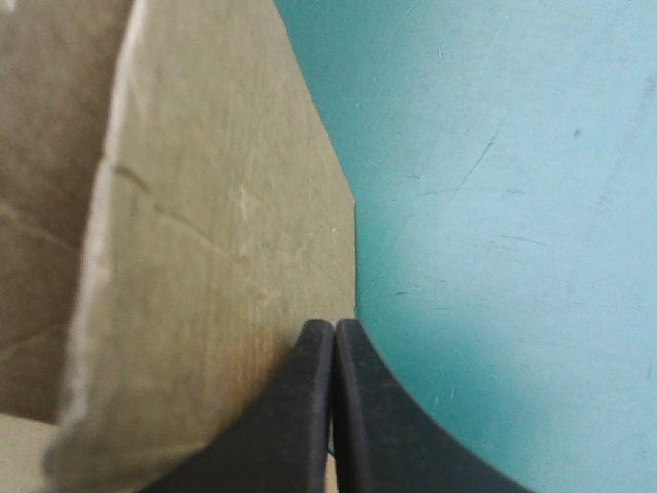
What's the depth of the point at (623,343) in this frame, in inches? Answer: Approx. 8.2 in.
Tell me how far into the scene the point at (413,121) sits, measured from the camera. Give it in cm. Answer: Approx. 25.0 cm.
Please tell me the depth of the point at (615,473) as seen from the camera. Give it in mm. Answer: Approx. 200 mm.
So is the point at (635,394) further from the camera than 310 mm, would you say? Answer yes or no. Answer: No.
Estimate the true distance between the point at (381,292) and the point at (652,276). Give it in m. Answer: Approx. 0.112 m.
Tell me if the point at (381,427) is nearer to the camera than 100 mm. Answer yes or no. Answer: Yes.
